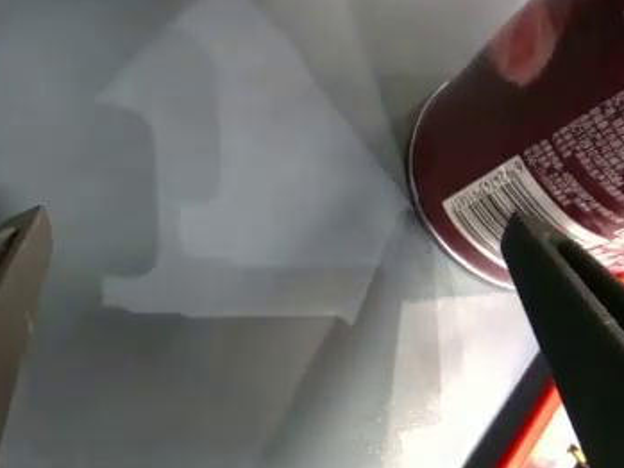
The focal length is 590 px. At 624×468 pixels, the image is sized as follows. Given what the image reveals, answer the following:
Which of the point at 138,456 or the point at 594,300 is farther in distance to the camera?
the point at 138,456

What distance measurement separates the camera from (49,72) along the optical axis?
15.9cm

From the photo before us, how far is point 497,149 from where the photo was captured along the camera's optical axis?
0.131 m

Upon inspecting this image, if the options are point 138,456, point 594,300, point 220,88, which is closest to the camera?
point 594,300

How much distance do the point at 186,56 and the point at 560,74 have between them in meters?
0.101

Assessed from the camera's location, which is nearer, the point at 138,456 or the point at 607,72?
the point at 607,72

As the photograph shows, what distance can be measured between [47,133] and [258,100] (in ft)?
0.196

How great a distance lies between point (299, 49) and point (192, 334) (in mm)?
89

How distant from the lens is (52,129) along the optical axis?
6.11 inches

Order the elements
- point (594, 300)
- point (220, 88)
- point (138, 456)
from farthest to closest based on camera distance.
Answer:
point (220, 88) > point (138, 456) > point (594, 300)

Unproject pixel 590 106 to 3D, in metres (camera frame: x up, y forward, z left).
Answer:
(0.021, 0.106, -0.046)

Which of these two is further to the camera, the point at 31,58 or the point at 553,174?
the point at 31,58

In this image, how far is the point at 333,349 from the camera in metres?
0.157

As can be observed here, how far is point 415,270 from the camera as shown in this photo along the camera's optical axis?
0.167 m

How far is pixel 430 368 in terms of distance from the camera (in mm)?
161

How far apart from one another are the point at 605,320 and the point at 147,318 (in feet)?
0.336

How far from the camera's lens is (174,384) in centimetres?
14.6

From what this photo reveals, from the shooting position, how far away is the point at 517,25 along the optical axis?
126 mm

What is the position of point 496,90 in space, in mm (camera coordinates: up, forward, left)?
(30, 130, -38)

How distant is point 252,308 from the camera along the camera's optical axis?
0.155m

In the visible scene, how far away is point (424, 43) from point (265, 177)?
6.6cm

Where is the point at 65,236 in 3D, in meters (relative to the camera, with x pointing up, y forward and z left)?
(-0.001, 0.149, 0.066)

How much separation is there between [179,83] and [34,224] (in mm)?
70
